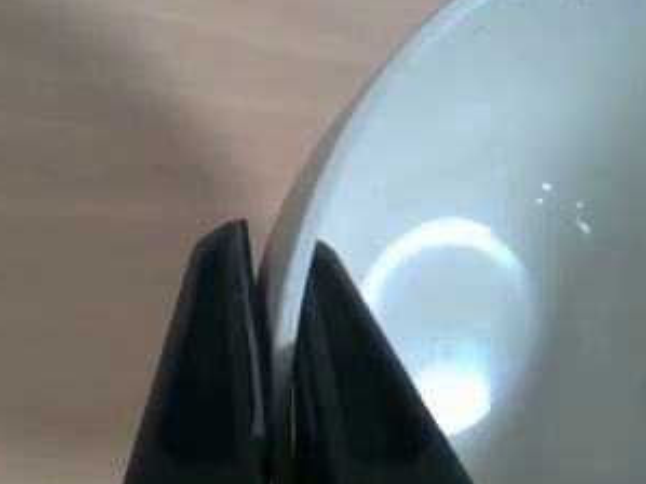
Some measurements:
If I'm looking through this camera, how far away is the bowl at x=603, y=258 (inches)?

About 7.0 inches.

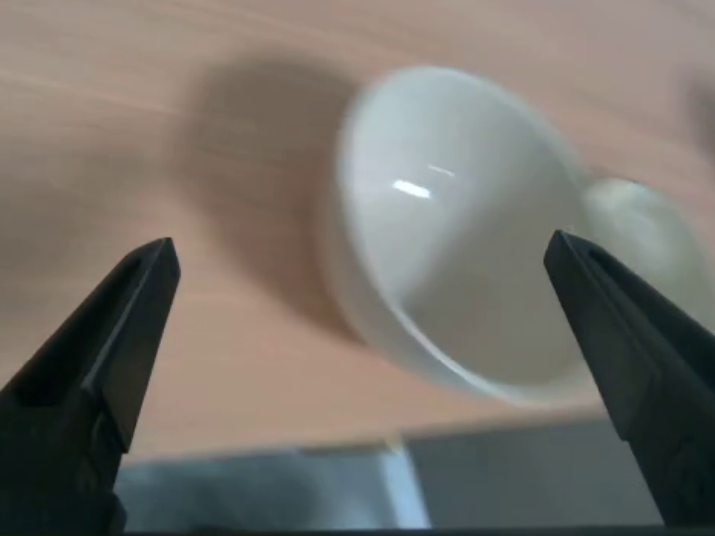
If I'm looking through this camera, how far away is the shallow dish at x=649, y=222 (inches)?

About 15.5 inches.

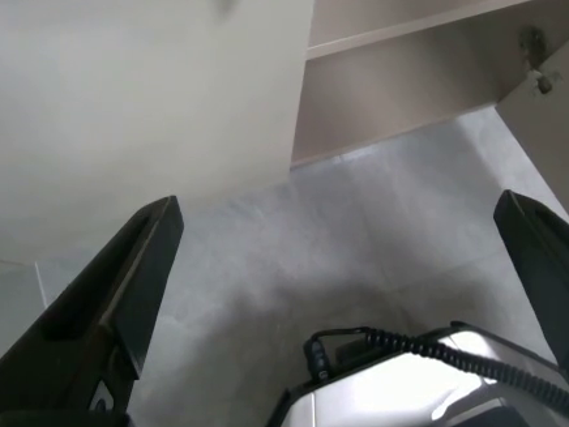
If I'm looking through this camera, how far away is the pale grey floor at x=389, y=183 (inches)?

About 28.5 inches.

